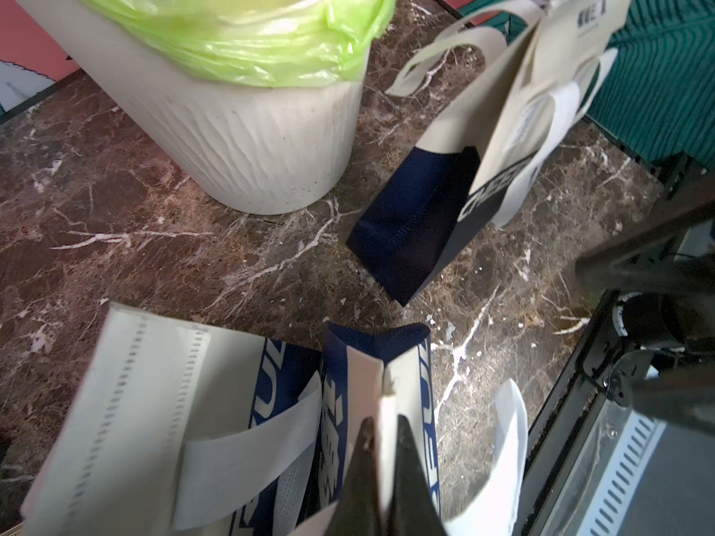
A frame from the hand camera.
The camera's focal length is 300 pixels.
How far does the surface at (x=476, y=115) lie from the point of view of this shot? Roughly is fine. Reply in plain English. Relative to the camera, the surface at (x=476, y=115) sits at a depth of 0.17 m.
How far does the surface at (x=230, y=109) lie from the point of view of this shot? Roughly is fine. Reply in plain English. Relative to the camera, the surface at (x=230, y=109) sits at a depth of 0.20 m.
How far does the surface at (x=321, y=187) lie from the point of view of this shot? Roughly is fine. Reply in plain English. Relative to the camera, the surface at (x=321, y=187) sits at a depth of 0.37 m.
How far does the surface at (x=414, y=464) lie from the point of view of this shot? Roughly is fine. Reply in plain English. Relative to the camera, the surface at (x=414, y=464) sits at a depth of 0.07 m.
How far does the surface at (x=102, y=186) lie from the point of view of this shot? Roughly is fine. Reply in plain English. Relative to the camera, the surface at (x=102, y=186) sits at a depth of 0.39 m.
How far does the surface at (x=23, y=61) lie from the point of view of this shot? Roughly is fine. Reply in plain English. Relative to the camera, the surface at (x=23, y=61) sits at a depth of 0.41 m.
